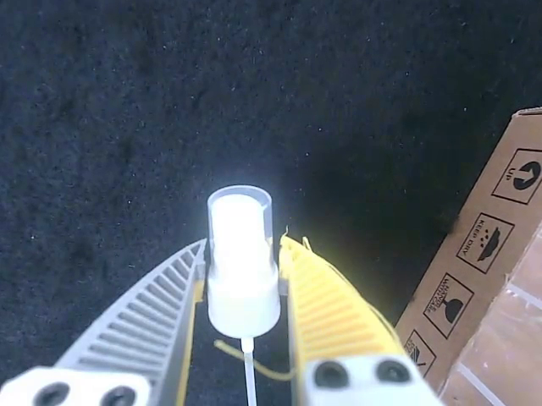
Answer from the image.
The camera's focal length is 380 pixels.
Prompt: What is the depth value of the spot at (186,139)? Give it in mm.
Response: 174

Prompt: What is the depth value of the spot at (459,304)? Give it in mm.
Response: 157

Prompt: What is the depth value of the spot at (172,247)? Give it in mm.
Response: 184

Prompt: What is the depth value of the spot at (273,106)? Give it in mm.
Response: 172

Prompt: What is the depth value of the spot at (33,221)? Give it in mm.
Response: 180

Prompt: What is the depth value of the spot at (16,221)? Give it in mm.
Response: 179

